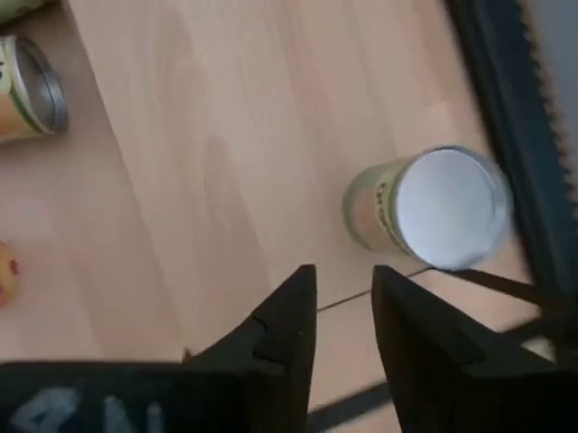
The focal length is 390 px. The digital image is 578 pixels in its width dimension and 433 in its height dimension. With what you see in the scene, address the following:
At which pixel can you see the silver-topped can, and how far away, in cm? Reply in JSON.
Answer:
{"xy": [442, 208], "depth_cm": 21.0}

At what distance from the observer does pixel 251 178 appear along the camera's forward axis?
0.288 meters

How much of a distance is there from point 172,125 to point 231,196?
0.210ft

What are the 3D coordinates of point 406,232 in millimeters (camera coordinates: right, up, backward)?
(62, -9, -206)

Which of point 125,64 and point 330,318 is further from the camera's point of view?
point 330,318

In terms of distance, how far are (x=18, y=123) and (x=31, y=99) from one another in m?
0.019

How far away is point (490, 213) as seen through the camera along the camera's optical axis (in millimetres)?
211

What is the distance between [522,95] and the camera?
0.356 metres

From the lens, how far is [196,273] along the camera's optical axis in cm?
28.3

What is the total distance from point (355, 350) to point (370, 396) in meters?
0.189

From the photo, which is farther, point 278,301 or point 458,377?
point 278,301

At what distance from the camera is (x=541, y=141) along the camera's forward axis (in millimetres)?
362

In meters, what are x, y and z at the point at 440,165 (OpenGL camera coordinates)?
(0.082, 0.028, -0.211)

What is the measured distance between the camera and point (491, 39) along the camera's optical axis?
0.350 m

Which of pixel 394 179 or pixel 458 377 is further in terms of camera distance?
pixel 394 179

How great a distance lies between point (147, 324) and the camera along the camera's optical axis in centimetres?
32.3

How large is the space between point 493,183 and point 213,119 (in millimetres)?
188

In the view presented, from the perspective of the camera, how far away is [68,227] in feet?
1.029
